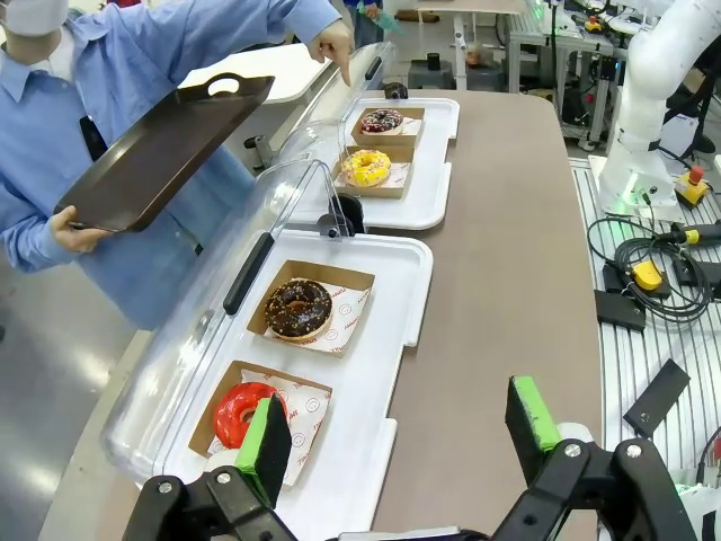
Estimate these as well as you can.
Prompt: What's the grasp width for the chocolate donut at <299, 307>? Tell me briefly.
Response: 9.0 cm, roughly.

Prompt: Which is farther from the spot the photo was taken from, the chocolate donut at <299, 307> or the red-glazed donut at <233, 411>? Tell me briefly.
Response: The farther one is the chocolate donut.

Prompt: Please estimate how far the cardboard tray at <401, 140> lies from the chocolate donut at <299, 307>. Tell me briefly.
Response: Around 43.6 cm, point to point.

